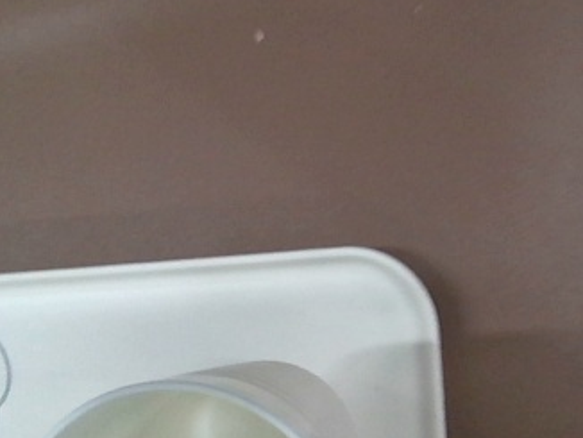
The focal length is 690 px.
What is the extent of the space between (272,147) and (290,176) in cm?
1.4

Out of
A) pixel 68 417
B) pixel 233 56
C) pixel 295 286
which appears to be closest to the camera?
pixel 68 417

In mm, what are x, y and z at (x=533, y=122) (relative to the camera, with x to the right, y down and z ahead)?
(91, -36, 253)

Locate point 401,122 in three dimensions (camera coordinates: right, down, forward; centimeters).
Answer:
(4.3, -3.7, 26.9)

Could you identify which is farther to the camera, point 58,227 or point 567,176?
point 58,227

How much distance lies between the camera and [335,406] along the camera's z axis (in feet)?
0.776

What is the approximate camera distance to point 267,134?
28.5cm

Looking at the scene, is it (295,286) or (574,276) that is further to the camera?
(295,286)

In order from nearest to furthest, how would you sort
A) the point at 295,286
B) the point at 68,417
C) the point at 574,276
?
the point at 68,417 < the point at 574,276 < the point at 295,286

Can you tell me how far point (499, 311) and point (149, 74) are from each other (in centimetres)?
17.3

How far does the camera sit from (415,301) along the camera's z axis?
25.5cm

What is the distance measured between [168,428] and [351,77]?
0.147 metres

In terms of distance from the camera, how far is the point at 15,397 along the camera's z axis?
0.306 m

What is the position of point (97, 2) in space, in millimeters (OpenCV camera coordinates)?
(-80, -91, 313)

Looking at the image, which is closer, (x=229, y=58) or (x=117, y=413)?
(x=117, y=413)

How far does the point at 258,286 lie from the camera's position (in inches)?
10.88

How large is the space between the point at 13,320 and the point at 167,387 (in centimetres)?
16.7

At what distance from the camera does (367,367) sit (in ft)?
0.852

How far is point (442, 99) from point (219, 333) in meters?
0.127

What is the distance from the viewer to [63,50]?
31.6cm

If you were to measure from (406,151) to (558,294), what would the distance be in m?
0.079

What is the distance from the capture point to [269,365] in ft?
0.850

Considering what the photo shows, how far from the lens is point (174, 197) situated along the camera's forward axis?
0.295 metres
